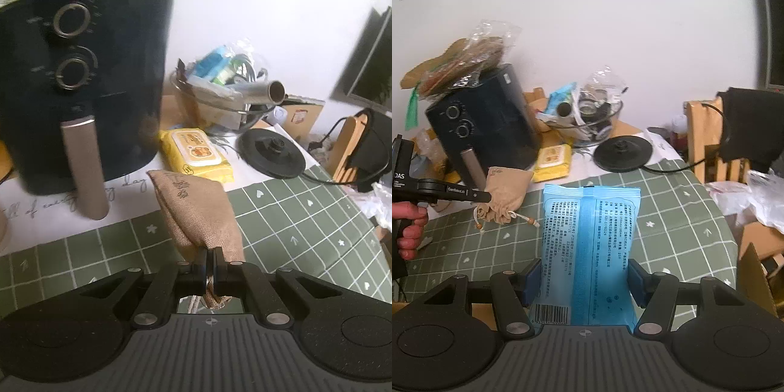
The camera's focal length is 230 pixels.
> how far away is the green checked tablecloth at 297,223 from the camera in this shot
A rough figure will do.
~35 centimetres
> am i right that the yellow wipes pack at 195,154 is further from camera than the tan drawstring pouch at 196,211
Yes
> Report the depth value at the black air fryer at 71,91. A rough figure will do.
~18 centimetres
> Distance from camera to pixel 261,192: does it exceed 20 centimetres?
Yes
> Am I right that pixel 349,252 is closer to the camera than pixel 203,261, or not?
No
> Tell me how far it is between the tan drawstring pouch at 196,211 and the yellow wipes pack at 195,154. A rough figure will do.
~20 centimetres
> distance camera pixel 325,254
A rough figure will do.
~32 centimetres
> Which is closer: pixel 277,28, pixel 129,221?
Pixel 129,221
